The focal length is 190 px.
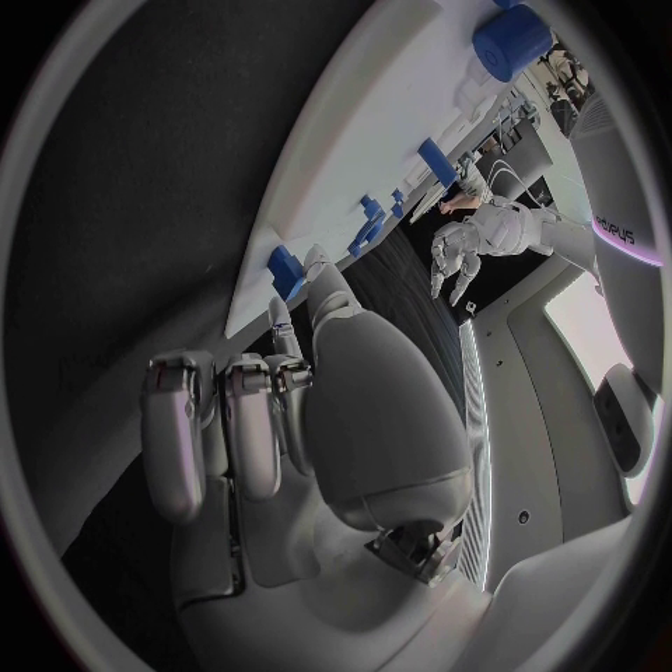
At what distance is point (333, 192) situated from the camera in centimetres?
8.8

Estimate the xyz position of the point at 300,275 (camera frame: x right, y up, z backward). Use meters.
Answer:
(-0.020, 0.031, -0.117)

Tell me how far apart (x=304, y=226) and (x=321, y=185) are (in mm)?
23

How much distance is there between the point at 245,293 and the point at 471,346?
2.93m

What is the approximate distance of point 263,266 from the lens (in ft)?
0.41

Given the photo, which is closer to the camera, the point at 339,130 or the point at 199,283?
the point at 339,130

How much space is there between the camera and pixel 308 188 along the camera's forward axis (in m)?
0.07

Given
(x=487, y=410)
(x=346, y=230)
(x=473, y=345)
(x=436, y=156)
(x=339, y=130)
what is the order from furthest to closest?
1. (x=473, y=345)
2. (x=487, y=410)
3. (x=346, y=230)
4. (x=436, y=156)
5. (x=339, y=130)

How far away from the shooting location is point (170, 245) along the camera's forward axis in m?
0.06

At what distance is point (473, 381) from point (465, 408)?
1.056ft

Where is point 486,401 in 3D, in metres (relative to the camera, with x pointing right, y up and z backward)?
(1.554, -0.524, -1.465)

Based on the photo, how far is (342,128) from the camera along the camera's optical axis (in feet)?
0.18

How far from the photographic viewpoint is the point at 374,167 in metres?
0.10

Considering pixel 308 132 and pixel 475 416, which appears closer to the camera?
pixel 308 132

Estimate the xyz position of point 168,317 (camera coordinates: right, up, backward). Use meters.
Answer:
(-0.088, 0.008, -0.079)

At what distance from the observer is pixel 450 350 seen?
6.381ft

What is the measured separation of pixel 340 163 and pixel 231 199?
5.0cm

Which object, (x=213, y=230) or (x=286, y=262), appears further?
(x=286, y=262)

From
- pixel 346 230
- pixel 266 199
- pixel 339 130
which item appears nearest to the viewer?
pixel 339 130

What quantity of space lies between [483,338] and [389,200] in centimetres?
269.3

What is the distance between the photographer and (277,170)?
7.1cm

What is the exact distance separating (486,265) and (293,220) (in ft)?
10.71

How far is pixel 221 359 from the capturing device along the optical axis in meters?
0.21
